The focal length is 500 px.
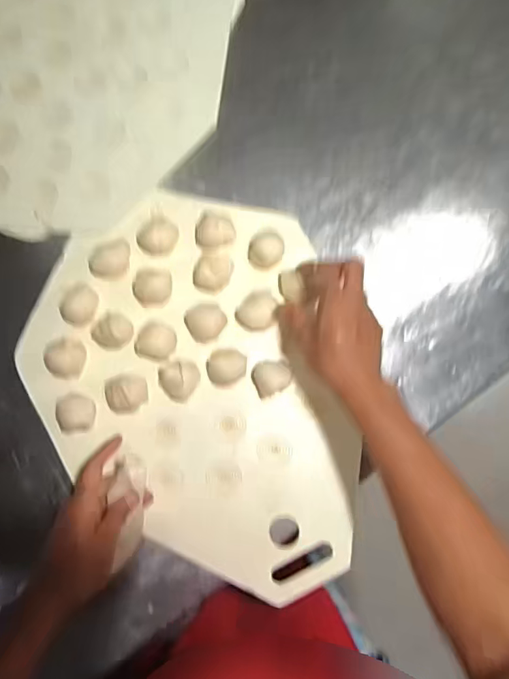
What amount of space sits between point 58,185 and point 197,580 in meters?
0.532

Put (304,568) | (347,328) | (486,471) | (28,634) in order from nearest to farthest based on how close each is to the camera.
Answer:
1. (28,634)
2. (347,328)
3. (304,568)
4. (486,471)

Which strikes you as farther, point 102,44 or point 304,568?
point 102,44

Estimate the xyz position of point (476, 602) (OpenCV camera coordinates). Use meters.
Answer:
(0.169, 0.203, 0.406)

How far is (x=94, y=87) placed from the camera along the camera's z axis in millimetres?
661

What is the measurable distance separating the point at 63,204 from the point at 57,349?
193 millimetres

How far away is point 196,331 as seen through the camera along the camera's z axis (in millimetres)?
625

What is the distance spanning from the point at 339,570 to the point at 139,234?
0.479m

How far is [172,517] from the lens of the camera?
0.610 metres

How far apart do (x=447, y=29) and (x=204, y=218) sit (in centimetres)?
40.3

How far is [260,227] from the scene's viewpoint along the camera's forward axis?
643 millimetres

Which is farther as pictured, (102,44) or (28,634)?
(102,44)

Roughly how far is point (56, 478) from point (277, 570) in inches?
11.70

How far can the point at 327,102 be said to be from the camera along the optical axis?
67.1 centimetres

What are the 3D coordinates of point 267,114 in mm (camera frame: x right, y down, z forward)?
(16, -314, 706)

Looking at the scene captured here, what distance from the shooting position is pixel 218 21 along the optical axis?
0.673 m

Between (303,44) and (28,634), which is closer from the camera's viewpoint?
(28,634)

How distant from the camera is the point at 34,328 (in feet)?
1.998

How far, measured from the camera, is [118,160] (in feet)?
2.131

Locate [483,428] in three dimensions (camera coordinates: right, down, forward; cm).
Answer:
(64.9, 25.6, 151.3)

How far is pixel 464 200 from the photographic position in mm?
667

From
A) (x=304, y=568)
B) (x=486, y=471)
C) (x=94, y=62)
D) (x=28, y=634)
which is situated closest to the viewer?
(x=28, y=634)

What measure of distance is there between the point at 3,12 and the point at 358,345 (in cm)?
65.0
